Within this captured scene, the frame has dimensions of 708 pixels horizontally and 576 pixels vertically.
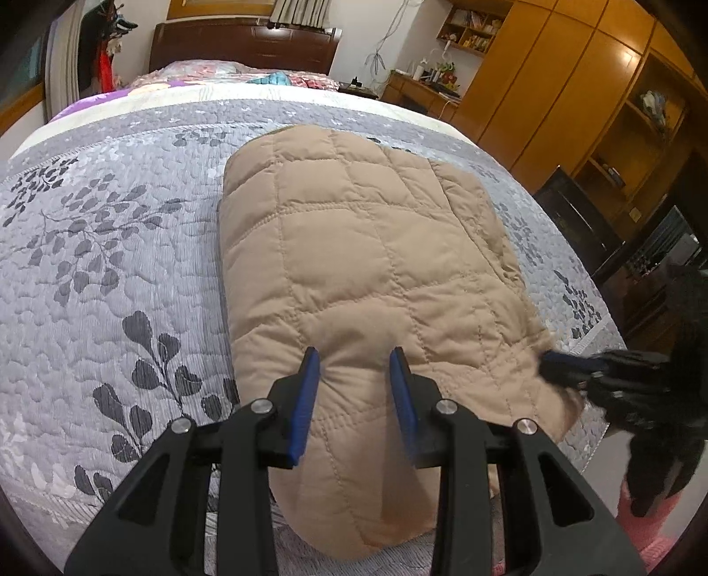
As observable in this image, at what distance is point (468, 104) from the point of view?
1.584 m

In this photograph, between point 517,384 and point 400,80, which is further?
point 400,80

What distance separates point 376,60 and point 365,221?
10.141 feet

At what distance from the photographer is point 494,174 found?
584 millimetres

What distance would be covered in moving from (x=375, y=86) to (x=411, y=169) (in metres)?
3.050

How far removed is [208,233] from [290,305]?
0.442ft

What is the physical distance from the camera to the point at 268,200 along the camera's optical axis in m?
0.162

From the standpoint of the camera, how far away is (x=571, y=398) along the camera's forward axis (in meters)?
0.140

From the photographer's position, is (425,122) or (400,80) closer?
(425,122)

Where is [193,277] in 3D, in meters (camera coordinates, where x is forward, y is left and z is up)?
(0.177, 0.122, 0.010)

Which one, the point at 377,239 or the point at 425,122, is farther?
the point at 425,122

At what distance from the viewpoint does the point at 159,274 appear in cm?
16.7

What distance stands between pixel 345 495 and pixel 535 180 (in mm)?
1806

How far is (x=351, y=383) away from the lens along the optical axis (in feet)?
0.372

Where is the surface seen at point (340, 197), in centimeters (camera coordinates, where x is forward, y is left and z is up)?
(16.8, 1.1, 6.0)

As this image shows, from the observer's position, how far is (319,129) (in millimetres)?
212

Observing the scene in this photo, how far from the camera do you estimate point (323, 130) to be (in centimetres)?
21.2
